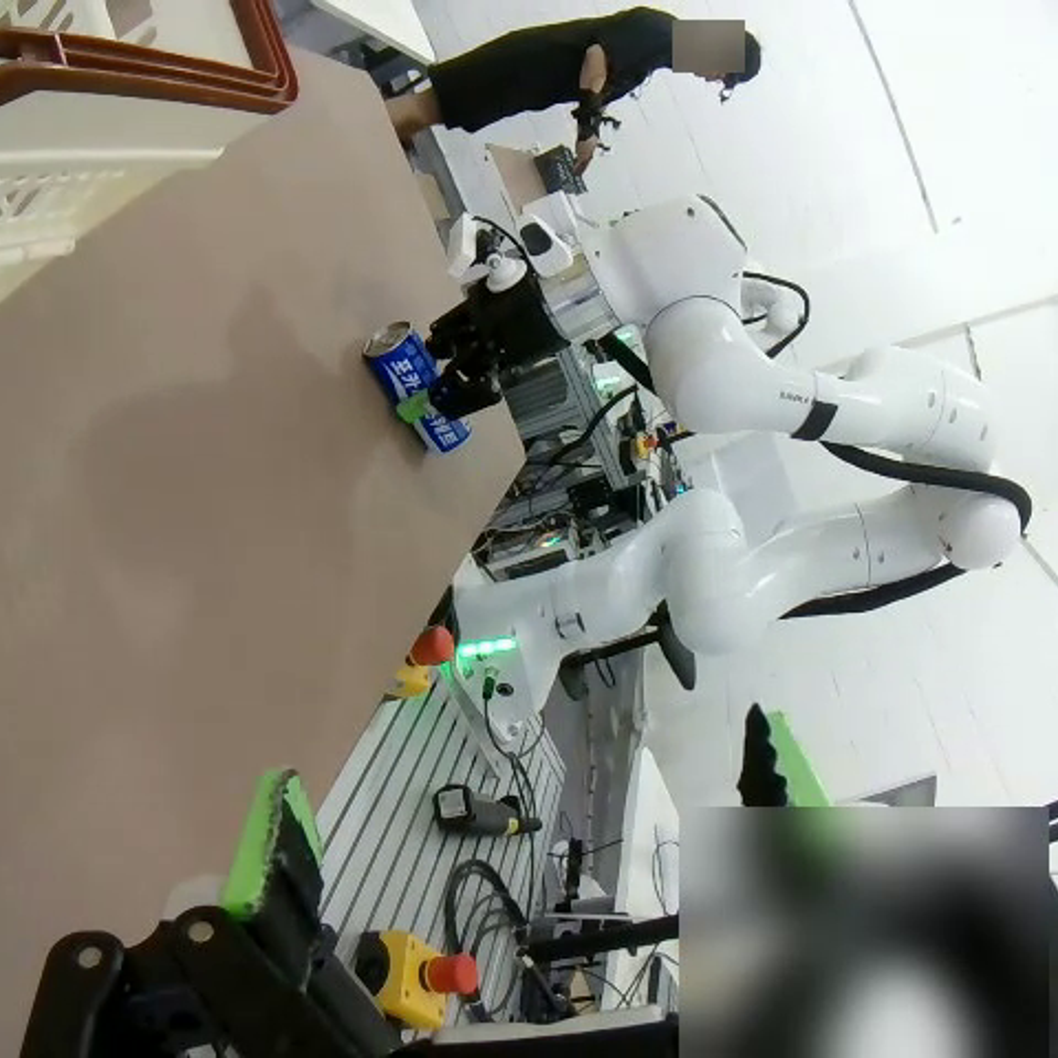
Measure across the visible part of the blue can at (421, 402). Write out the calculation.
Physical span ≈ 13.5 cm
Endpoints: (384, 330), (447, 451)
Span in pixels = √((447 − 384)² + (451 − 330)²) = 136 px
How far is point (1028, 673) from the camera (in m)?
3.433
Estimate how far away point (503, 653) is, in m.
1.013
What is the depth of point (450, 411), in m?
0.740
